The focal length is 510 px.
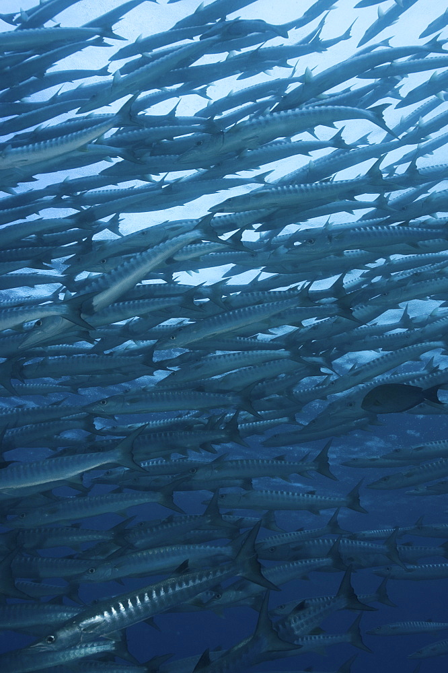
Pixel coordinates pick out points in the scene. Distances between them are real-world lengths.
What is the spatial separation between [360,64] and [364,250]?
6.48 feet

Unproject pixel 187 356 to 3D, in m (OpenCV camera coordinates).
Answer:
(-0.47, 0.25, 6.50)

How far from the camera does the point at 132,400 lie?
587cm

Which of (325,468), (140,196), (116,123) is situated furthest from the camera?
(325,468)

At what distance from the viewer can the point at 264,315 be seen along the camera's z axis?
5652 millimetres

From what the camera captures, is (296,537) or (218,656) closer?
(218,656)

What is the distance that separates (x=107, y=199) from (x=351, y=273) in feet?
24.3

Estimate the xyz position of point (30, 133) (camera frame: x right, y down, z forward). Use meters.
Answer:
(-2.24, -2.35, 5.88)

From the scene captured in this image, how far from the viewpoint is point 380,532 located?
8.84 m

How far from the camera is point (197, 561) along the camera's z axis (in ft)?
19.9

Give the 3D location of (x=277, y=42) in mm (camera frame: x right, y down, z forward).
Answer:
(807, -4429, 7652)

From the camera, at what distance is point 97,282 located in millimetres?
5094

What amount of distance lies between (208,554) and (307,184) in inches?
174

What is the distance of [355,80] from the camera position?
8.15 metres

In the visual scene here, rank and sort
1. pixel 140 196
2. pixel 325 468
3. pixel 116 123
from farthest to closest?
1. pixel 325 468
2. pixel 140 196
3. pixel 116 123

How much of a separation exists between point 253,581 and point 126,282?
9.68 ft

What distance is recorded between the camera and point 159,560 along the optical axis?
18.1 ft

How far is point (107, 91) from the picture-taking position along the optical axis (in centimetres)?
498

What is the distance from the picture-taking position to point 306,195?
5.44 meters

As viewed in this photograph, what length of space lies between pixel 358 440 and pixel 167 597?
19.5m

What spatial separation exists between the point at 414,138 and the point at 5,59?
15.5 ft

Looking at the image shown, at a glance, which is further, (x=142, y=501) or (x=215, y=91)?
(x=215, y=91)

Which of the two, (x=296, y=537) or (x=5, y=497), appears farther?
(x=296, y=537)
